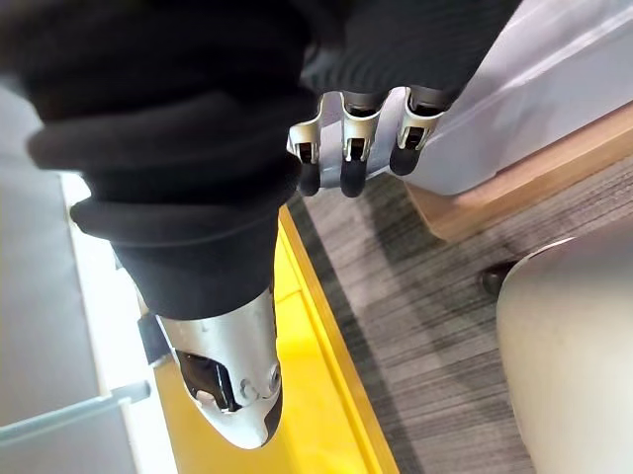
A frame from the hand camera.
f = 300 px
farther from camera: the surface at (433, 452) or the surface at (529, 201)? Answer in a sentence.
The surface at (433, 452) is further away.
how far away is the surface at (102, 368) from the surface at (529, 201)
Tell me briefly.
roughly 111.4 centimetres
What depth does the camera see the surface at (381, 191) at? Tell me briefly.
Maybe 63.7 centimetres.
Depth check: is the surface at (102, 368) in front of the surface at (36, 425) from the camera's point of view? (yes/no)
No
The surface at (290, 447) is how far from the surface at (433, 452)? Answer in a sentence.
I get 29.8 centimetres.
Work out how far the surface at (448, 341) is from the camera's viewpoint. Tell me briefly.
55.7 centimetres.
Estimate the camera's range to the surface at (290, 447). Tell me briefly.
Approximately 45.6 centimetres.
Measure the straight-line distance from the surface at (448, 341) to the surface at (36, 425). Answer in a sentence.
It's about 95.8 centimetres.
